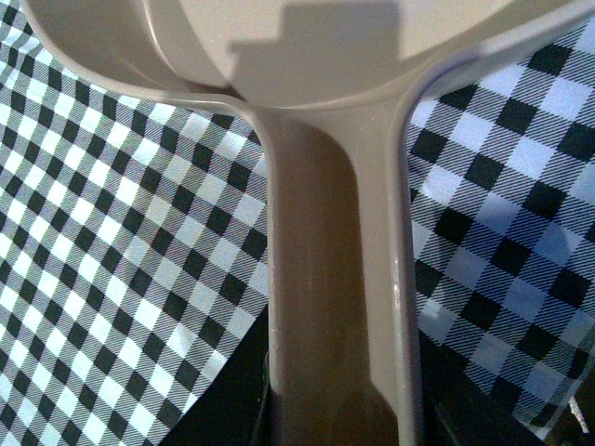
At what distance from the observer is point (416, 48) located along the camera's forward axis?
0.14 m

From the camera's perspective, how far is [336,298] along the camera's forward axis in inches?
3.34

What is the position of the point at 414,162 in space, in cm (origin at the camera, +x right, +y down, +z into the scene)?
(4.4, -2.5, 13.8)

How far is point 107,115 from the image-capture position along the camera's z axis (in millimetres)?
185

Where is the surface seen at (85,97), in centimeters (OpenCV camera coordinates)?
(-10.9, -6.8, 19.0)

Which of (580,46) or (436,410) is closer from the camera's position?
(436,410)

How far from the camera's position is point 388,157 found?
0.07 m

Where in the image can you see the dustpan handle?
(335, 278)

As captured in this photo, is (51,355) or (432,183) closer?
(432,183)

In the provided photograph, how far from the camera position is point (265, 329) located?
0.266ft

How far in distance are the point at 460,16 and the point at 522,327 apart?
11.2cm

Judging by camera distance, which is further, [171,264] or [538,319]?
[171,264]

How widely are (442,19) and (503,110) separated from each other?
0.04m

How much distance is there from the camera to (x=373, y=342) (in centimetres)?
7.8

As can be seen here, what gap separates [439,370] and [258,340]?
3.7 centimetres

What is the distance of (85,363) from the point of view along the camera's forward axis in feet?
0.57

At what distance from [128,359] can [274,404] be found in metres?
0.12

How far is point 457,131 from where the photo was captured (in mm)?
134
